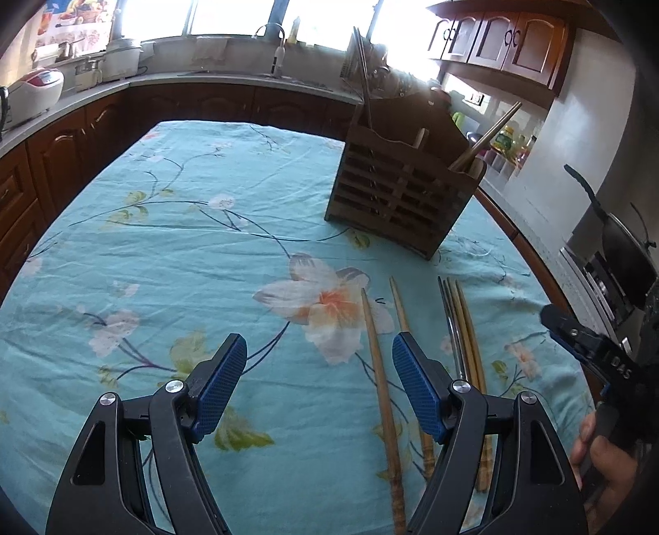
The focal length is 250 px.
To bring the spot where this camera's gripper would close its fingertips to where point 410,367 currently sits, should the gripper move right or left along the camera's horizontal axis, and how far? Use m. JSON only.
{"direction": "right", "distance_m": 0.038}

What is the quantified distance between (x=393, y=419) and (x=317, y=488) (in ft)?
0.233

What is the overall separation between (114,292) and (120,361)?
0.199 feet

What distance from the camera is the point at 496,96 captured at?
935mm

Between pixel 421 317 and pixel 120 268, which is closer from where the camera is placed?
pixel 120 268

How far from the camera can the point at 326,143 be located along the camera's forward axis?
1.589 ft

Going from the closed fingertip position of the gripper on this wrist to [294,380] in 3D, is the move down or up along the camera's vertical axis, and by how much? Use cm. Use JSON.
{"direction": "down", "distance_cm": 3.7}

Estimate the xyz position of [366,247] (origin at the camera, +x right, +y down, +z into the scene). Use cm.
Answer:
(5.4, -2.5, 27.4)

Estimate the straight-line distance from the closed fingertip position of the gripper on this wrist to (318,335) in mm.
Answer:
55

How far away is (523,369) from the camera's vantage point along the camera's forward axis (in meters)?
0.203

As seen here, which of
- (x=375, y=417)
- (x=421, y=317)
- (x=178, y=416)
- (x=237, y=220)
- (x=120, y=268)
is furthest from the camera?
(x=237, y=220)

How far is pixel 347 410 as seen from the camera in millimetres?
149

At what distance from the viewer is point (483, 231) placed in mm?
417

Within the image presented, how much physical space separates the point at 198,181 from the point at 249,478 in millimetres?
315

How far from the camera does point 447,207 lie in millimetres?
245

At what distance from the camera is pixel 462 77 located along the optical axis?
1.183 m

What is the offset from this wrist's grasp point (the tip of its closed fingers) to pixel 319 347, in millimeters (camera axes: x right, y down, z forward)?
(2, 21, 47)

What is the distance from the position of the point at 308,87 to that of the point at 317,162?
34.85 inches

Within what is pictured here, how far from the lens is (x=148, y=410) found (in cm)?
6.2

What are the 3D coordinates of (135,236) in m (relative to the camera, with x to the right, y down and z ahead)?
(-0.175, -0.033, 0.198)

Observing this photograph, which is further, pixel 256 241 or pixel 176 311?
pixel 256 241

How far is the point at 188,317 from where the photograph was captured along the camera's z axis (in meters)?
0.164

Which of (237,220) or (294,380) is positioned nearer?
(294,380)

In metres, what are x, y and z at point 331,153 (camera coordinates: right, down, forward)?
(0.027, -0.225, 0.453)

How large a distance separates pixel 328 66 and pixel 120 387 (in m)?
1.825

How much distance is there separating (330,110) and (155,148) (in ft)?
3.195

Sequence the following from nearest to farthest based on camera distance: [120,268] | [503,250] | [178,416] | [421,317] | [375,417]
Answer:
[178,416], [375,417], [120,268], [421,317], [503,250]
